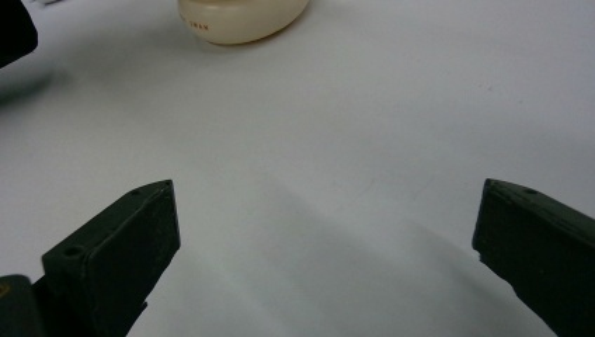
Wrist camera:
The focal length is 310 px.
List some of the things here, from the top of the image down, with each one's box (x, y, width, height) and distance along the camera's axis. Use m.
- black object: [473, 180, 122, 157], 0.071 m
- black object: [0, 181, 180, 156], 0.067 m

